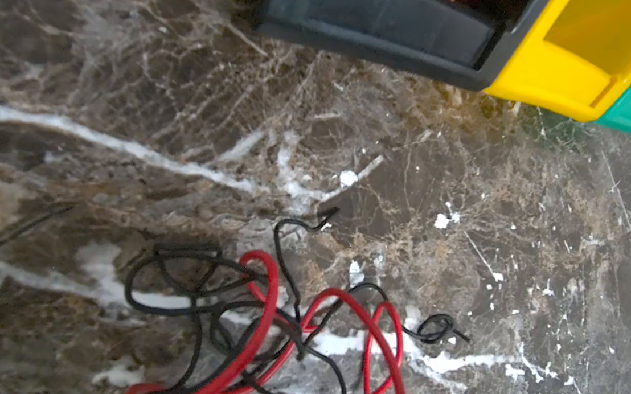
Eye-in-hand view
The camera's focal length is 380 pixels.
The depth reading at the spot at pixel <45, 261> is 0.108 m.
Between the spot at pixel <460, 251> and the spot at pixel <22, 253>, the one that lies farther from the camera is the spot at pixel <460, 251>.
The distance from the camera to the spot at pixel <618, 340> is 0.303 m.
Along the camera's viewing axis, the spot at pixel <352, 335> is 0.161 m out.
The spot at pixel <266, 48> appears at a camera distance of 0.154 m.
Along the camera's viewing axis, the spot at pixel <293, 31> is 0.125 m out.
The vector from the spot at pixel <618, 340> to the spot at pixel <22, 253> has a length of 0.394 m.
